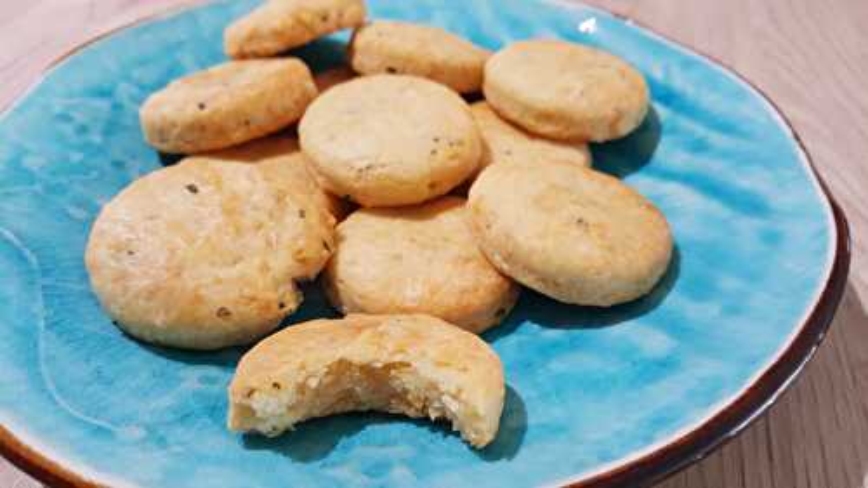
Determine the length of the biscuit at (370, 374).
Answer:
approx. 0.049 metres
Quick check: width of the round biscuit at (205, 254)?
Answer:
approx. 0.050 metres
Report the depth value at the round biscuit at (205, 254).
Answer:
approx. 0.244 metres
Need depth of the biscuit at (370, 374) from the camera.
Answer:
approx. 0.223 metres
